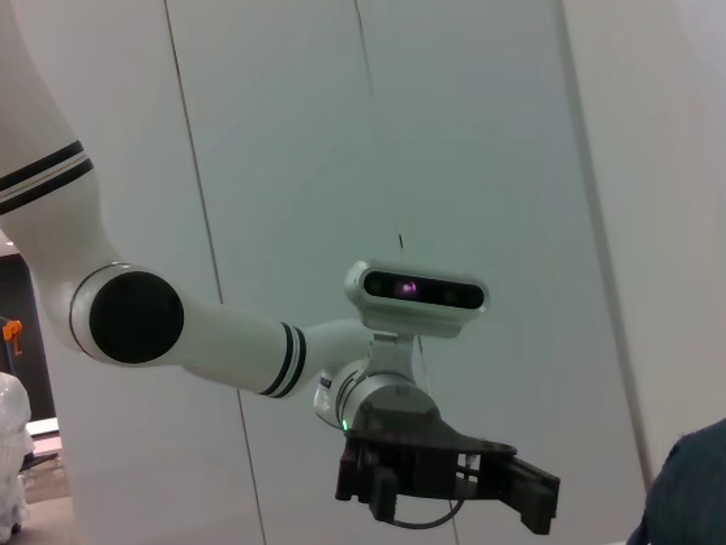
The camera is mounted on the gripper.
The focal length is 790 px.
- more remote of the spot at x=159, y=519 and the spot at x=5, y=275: spot at x=5, y=275
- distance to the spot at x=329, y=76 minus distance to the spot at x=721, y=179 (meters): 0.54
